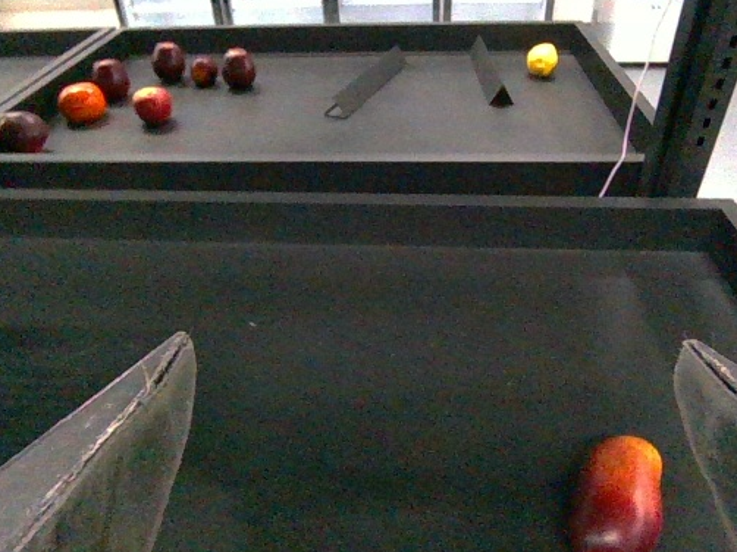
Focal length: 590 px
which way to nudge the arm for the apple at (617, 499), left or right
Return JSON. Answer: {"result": "right"}
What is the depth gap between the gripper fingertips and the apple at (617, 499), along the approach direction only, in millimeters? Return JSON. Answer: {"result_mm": 199}
